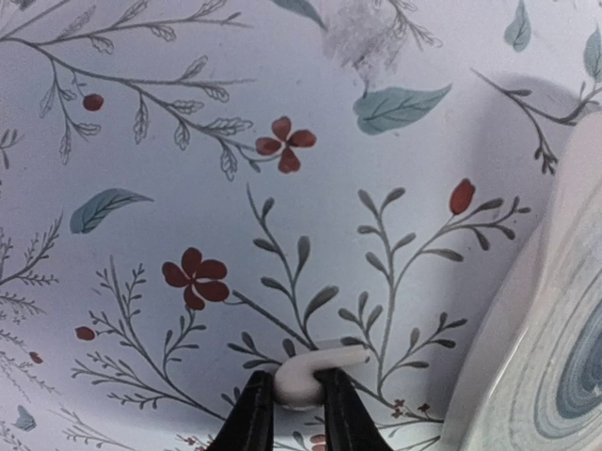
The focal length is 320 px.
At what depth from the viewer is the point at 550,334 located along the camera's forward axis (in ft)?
0.277

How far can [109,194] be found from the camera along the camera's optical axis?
85 mm

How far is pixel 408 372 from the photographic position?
95 mm

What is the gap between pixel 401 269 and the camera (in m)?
0.090

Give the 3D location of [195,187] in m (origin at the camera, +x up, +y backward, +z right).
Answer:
(0.009, -0.086, -0.029)

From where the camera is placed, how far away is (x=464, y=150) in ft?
0.281

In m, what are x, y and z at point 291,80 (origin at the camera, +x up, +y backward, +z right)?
(0.039, -0.082, -0.002)

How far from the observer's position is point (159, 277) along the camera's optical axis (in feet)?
0.291

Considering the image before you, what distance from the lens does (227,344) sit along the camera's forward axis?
9.2cm

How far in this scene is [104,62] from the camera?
0.260 ft

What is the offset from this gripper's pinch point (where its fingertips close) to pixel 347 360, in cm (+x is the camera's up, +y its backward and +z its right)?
(0.9, 0.2, 1.5)

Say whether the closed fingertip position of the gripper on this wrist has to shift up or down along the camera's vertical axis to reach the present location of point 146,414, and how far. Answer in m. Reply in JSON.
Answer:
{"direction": "down", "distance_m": 0.021}

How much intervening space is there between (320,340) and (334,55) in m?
0.083

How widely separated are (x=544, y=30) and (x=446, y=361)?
0.126 metres

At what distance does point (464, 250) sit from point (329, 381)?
5.6cm

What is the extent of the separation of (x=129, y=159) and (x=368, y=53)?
0.247 ft

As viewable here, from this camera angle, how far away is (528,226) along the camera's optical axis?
8.9 cm

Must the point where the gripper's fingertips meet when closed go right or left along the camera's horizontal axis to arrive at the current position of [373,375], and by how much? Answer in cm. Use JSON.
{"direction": "right", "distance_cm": 2.4}

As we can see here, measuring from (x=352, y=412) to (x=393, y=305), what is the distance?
0.035 meters

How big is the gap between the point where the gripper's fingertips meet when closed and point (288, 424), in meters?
0.020

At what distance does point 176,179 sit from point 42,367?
0.101 metres

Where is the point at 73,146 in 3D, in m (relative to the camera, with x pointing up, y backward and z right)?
(0.024, -0.083, -0.071)
